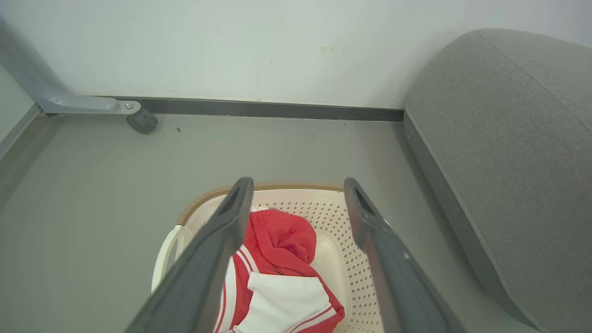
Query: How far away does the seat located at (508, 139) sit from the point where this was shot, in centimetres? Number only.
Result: 36.0
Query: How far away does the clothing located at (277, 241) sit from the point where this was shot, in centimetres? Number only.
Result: 39.0
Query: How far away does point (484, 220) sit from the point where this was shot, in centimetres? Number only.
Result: 39.7
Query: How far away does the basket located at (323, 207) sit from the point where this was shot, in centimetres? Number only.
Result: 41.2
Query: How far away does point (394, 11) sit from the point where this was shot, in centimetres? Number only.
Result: 46.2
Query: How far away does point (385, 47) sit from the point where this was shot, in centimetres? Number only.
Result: 52.6
